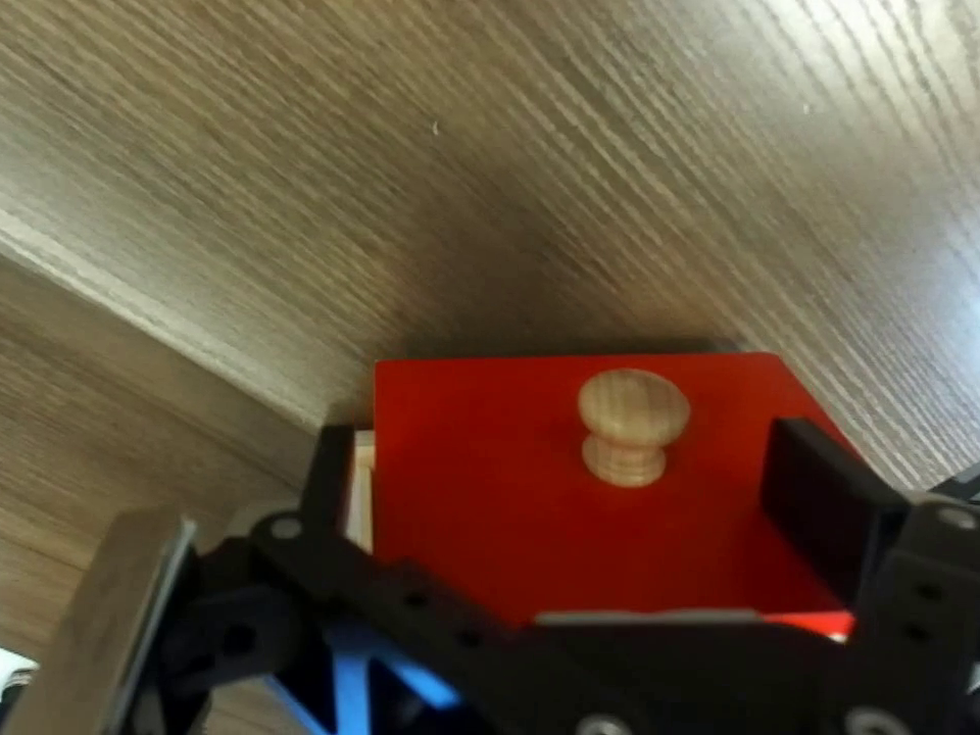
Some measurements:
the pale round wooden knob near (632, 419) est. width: 2.2 centimeters.
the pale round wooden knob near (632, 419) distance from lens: 16.5 centimeters.
